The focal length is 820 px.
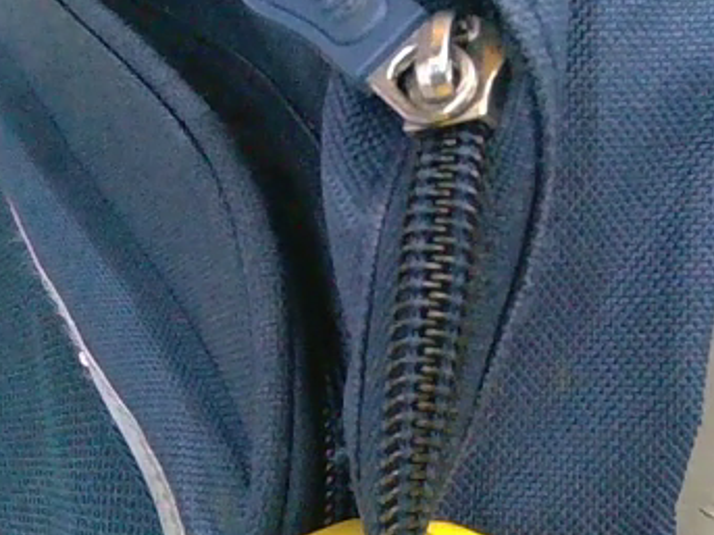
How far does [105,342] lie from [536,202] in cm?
7.6

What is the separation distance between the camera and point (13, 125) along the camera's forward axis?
0.17 metres

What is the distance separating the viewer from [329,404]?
0.339 ft

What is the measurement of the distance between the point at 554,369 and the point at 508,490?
0.02 meters

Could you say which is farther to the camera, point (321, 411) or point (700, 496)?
point (700, 496)

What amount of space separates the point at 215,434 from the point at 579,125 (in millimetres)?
63

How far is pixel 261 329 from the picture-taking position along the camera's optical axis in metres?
0.10

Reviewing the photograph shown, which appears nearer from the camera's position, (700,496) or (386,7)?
(386,7)

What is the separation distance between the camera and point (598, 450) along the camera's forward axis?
0.359 ft

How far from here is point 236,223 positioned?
110mm

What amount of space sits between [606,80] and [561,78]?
0.075 ft

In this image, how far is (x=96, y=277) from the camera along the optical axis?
0.447 feet

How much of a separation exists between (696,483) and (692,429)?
0.056ft

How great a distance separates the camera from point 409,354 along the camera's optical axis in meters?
0.08

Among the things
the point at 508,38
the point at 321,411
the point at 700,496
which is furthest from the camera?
the point at 700,496

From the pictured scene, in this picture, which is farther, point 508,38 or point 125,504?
point 125,504

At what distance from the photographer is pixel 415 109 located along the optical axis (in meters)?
0.08

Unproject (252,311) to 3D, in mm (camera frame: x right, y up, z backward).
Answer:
(-13, -6, -105)

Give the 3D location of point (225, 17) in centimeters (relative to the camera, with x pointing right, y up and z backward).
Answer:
(-2.0, 3.9, -12.9)

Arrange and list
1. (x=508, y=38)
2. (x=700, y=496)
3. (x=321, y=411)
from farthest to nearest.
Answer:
(x=700, y=496) → (x=321, y=411) → (x=508, y=38)

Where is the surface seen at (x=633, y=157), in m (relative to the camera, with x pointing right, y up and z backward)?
(0.037, 0.015, -0.109)

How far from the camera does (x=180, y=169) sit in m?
0.12
